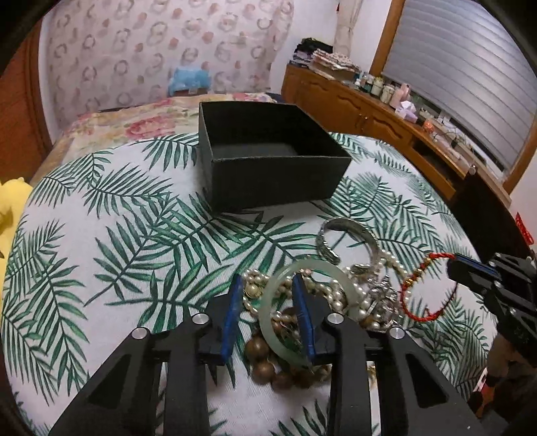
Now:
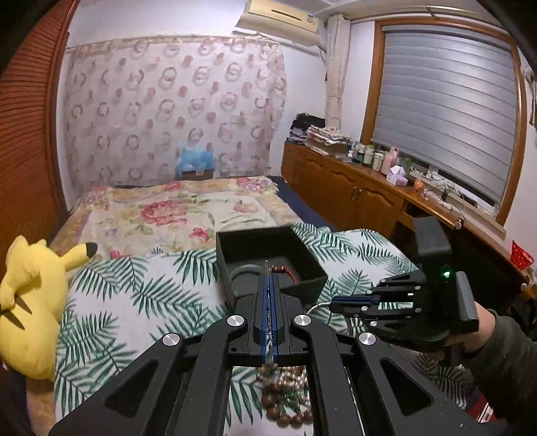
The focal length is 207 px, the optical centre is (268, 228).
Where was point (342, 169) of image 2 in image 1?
[348, 95]
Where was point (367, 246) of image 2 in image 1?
[384, 155]
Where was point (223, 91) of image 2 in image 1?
[222, 11]
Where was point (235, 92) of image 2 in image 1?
[235, 12]
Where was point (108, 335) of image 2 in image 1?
[51, 249]
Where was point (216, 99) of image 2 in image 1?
[215, 20]
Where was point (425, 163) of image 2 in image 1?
[436, 107]
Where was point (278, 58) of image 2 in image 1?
out of view
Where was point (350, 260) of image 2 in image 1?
[366, 163]
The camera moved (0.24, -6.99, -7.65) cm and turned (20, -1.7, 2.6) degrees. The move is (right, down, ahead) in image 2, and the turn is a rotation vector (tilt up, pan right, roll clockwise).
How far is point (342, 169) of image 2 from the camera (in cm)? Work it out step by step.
Same point in image 1: (348, 95)
Lens distortion: too large to triangulate
Depth ≈ 154.3 cm
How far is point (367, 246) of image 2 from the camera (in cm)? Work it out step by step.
Same point in image 1: (384, 155)
Lens distortion: too large to triangulate
Depth ≈ 44.0 cm
